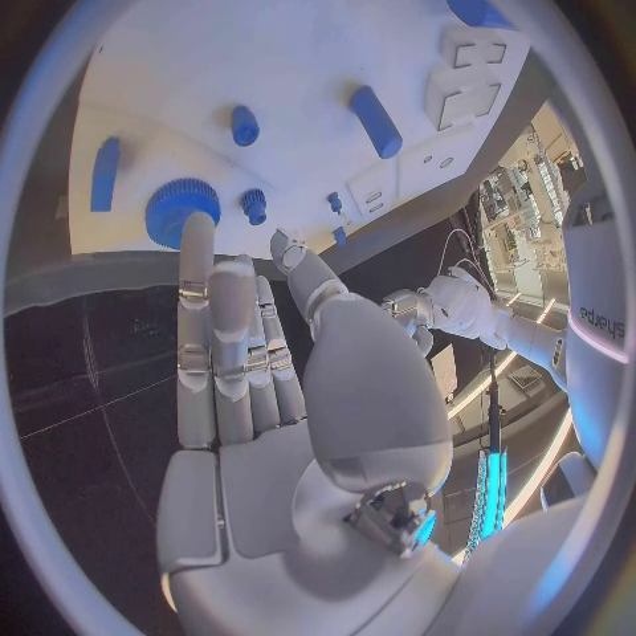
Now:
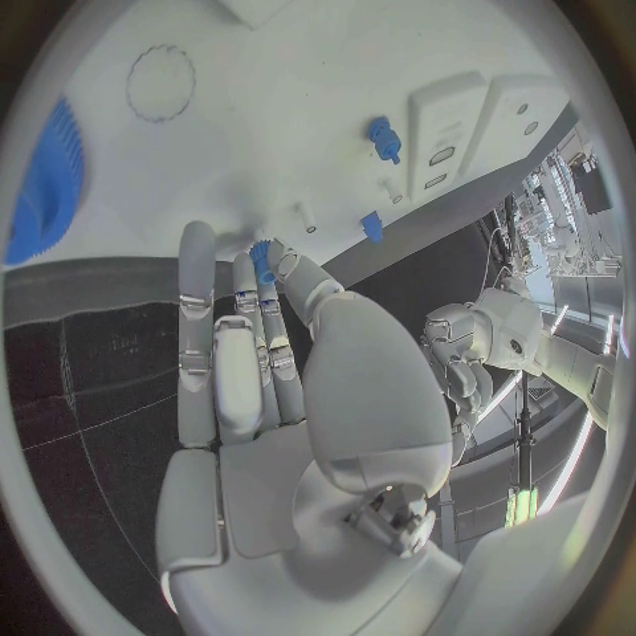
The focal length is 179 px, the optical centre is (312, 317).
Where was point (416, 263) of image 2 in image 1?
[391, 257]
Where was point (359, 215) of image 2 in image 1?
[331, 229]
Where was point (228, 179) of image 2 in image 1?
[264, 223]
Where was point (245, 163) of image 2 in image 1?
[272, 218]
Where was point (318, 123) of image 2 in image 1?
[303, 202]
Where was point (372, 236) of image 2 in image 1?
[340, 242]
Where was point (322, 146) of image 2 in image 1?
[305, 208]
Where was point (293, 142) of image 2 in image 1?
[292, 209]
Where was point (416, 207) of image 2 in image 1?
[372, 220]
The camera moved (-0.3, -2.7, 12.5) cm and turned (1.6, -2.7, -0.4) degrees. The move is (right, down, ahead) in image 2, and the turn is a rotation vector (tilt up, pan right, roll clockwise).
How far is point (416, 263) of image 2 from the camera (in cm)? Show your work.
Match in image 1: (391, 257)
Lens distortion: too large to triangulate
Estimated depth ≈ 58.9 cm
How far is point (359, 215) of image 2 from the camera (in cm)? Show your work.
Match in image 1: (331, 229)
Lens distortion: too large to triangulate
Estimated depth ≈ 17.1 cm
